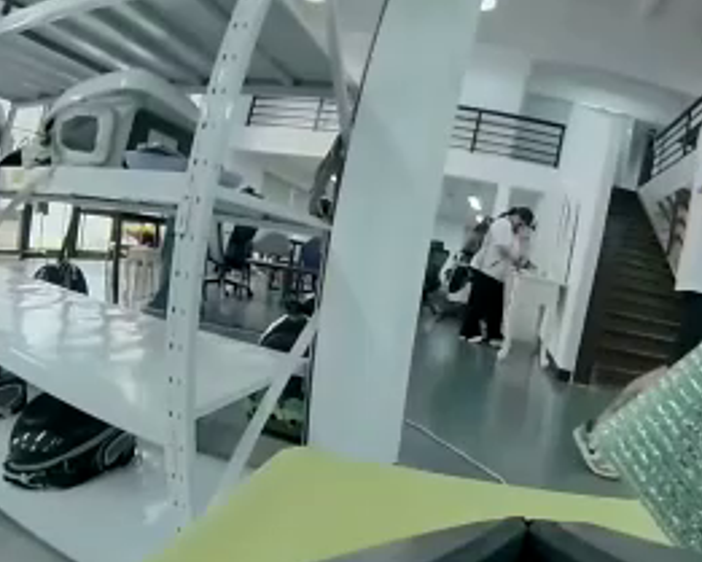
What depth does the camera see the point at (544,95) at?
(A) 5.38m
(B) 7.60m
A
Figure out whether the point at (477,168) or the point at (404,458) is nearer the camera.
(A) the point at (404,458)
(B) the point at (477,168)
A
Is the point at (453,418) further back in the scene than the point at (375,369)?
(A) Yes
(B) No
A
For this image, determine the depth of the point at (342,477).
(A) 1.00m
(B) 0.52m
B
Depth reading at the point at (227,38)?
(A) 0.17m
(B) 0.34m
(C) 1.44m
(D) 0.70m
D
